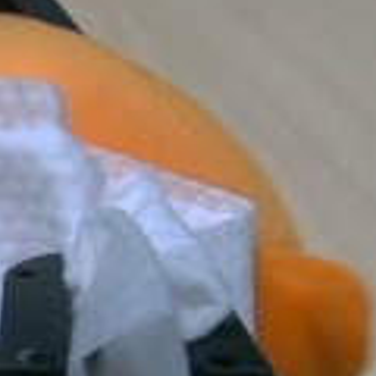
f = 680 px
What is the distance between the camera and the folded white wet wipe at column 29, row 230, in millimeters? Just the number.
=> 96
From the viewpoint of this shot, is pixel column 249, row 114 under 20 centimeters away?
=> No
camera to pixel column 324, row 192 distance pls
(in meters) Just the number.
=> 0.300
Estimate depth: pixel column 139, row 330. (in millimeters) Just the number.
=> 74
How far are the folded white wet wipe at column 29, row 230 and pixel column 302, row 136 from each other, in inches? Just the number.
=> 9.4
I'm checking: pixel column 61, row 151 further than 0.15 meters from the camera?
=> No
